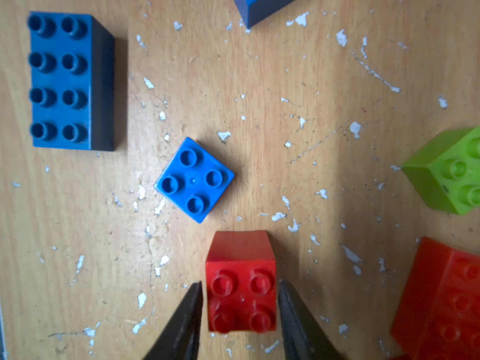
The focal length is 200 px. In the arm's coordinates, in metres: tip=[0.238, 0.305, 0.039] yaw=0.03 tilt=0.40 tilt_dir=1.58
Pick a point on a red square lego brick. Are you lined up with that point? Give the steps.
Red square lego brick: at (241, 260)
Where the gripper would land: (236, 293)
Gap right in the picture ~ 0.002 m
Gap up in the picture ~ 0.018 m
Picture right, in the arm's axes = (cos(yaw), sin(yaw)) = (cos(0.03), sin(0.03)) = (1.000, 0.030)
Picture up, in the arm's axes = (-sin(yaw), cos(yaw)) = (-0.030, 1.000)
Move = gap right * picture right + gap up * picture up = 0.002 * (1.000, 0.030) + 0.018 * (-0.030, 1.000) = (0.001, 0.018) m
Target = tip + move = (0.238, 0.305) + (0.001, 0.018) = (0.239, 0.323) m
Distance to move = sqrt(0.001**2 + 0.018**2) = 0.018 m
Lined up (within 0.02 m)? 0.018 < 0.02, so yes
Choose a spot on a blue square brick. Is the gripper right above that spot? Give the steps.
Blue square brick: at (194, 179)
Where the gripper would land: (236, 293)
Gap right in the picture ~ -0.022 m
Gap up in the picture ~ 0.050 m
Picture right, in the arm's axes = (cos(yaw), sin(yaw)) = (cos(0.03), sin(0.03)) = (1.000, 0.030)
Picture up, in the arm's axes = (-sin(yaw), cos(yaw)) = (-0.030, 1.000)
Move = gap right * picture right + gap up * picture up = -0.022 * (1.000, 0.030) + 0.050 * (-0.030, 1.000) = (-0.024, 0.049) m
Target = tip + move = (0.238, 0.305) + (-0.024, 0.049) = (0.214, 0.354) m
Distance to move = sqrt((-0.024)**2 + 0.049**2) = 0.055 m
Lined up (within 0.02 m)? 0.055 >= 0.02, so no
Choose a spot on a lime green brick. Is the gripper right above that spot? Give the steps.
Lime green brick: at (457, 171)
Where the gripper would land: (236, 293)
Gap right in the picture ~ 0.110 m
Gap up in the picture ~ 0.055 m
Picture right, in the arm's axes = (cos(yaw), sin(yaw)) = (cos(0.03), sin(0.03)) = (1.000, 0.030)
Picture up, in the arm's axes = (-sin(yaw), cos(yaw)) = (-0.030, 1.000)
Move = gap right * picture right + gap up * picture up = 0.110 * (1.000, 0.030) + 0.055 * (-0.030, 1.000) = (0.108, 0.058) m
Target = tip + move = (0.238, 0.305) + (0.108, 0.058) = (0.346, 0.363) m
Distance to move = sqrt(0.108**2 + 0.058**2) = 0.123 m
Lined up (within 0.02 m)? 0.123 >= 0.02, so no
